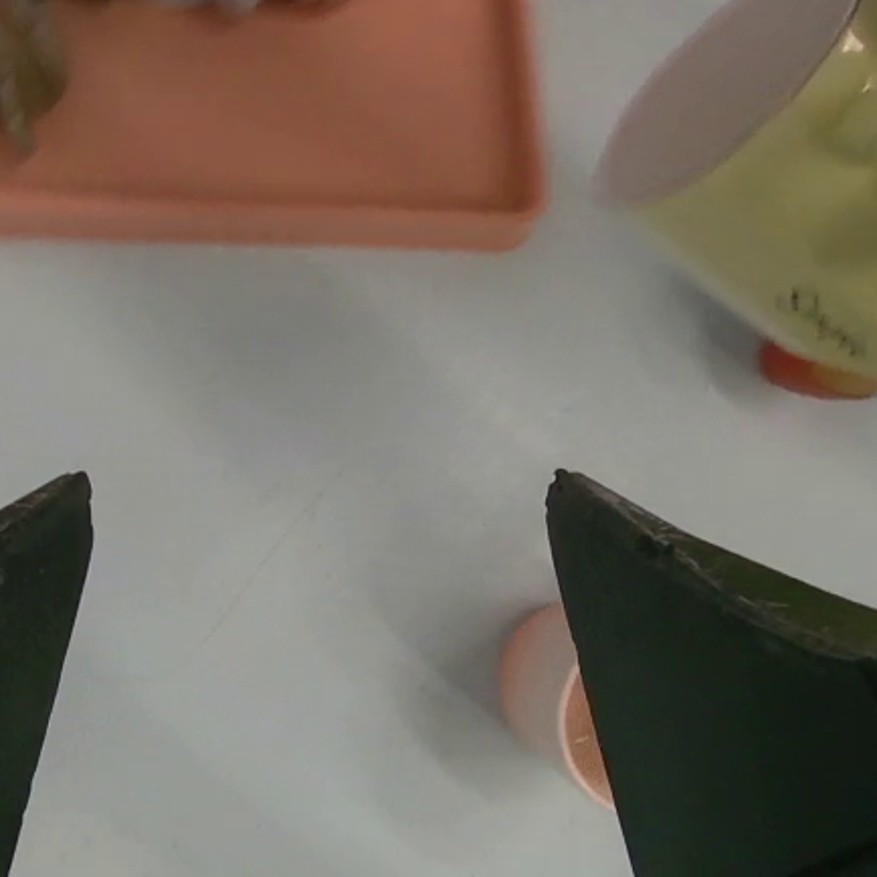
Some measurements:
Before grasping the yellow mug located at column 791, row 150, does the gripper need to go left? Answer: No.
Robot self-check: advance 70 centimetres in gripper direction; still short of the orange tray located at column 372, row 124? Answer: No.
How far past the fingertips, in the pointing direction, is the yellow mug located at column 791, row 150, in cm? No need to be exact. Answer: 8
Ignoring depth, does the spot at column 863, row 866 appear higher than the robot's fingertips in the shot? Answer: No.
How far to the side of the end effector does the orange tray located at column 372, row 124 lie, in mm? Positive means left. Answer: -29
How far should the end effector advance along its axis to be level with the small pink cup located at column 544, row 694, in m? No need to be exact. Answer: 0.05
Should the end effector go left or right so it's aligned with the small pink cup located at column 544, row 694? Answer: right
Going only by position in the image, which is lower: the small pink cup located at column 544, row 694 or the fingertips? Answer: The small pink cup located at column 544, row 694.
